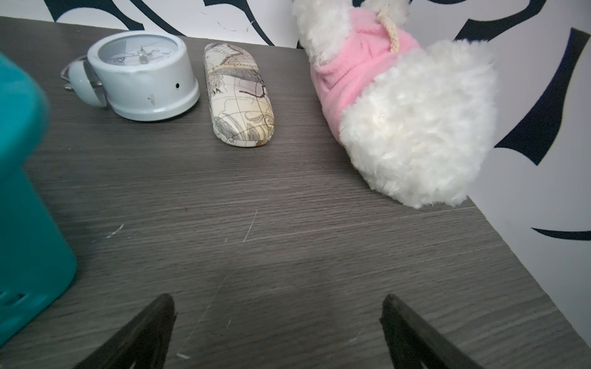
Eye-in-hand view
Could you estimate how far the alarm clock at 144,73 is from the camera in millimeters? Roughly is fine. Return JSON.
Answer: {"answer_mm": 174}
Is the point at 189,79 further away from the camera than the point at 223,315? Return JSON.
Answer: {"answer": true}
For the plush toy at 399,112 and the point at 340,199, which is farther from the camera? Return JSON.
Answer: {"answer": "point at 340,199"}
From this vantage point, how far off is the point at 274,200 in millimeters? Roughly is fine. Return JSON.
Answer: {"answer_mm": 177}
